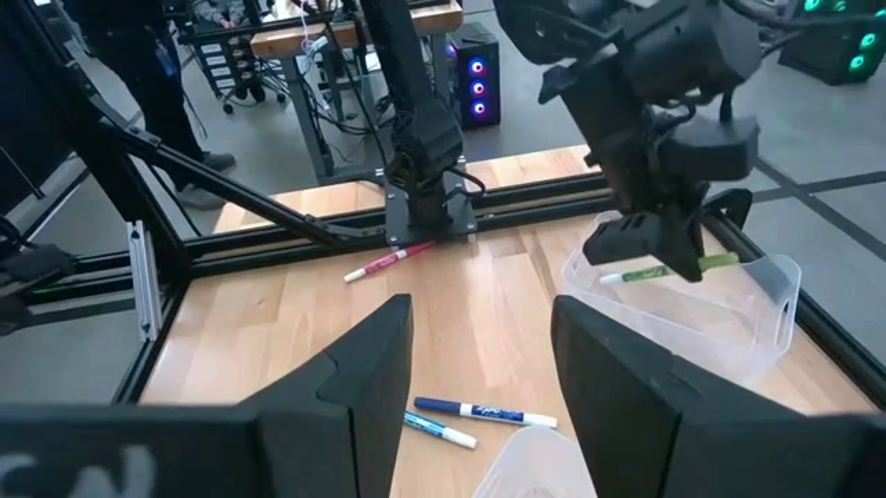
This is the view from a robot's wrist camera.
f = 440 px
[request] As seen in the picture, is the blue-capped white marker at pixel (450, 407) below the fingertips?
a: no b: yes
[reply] b
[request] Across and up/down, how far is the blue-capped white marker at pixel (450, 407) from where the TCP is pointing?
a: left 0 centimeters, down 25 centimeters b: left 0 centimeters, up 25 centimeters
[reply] a
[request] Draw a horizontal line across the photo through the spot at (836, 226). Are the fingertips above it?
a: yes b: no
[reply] b
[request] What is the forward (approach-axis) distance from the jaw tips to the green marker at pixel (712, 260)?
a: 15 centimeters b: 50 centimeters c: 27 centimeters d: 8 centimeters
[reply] c
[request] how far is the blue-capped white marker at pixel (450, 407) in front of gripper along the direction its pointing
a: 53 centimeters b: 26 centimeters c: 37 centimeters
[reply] b
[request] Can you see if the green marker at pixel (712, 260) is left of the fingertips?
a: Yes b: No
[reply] b
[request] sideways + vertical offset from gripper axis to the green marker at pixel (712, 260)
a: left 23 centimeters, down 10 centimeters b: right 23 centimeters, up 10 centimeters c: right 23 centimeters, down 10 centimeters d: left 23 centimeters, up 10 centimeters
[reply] c
